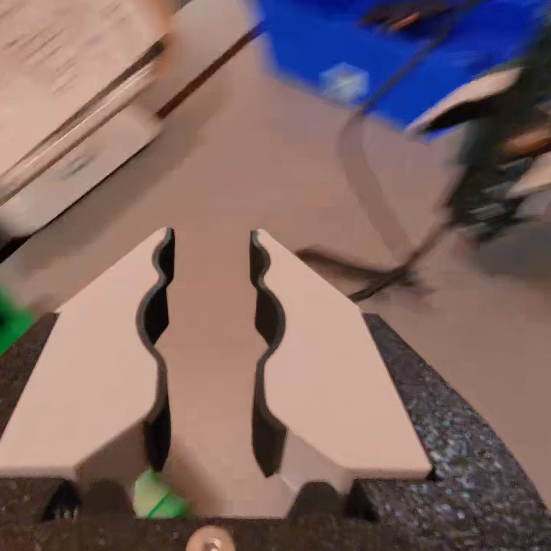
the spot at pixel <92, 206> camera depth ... 0.469 metres.
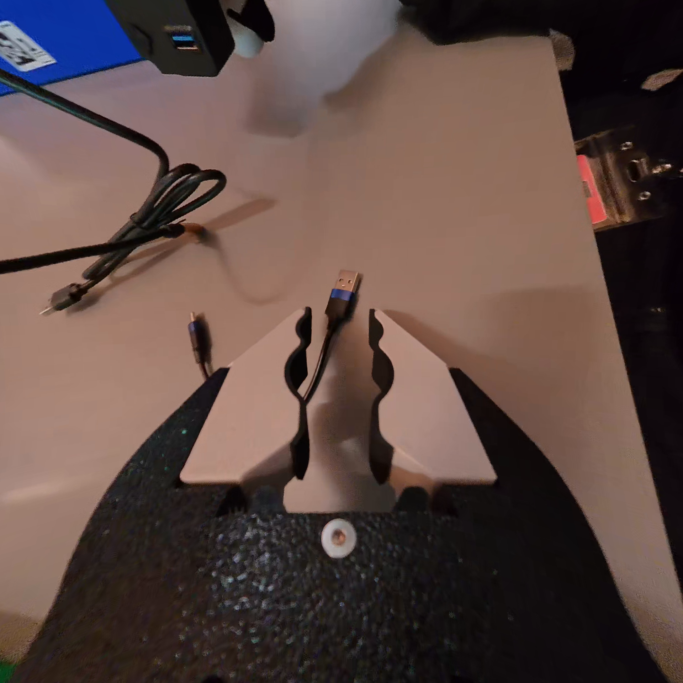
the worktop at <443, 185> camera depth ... 0.168 metres.
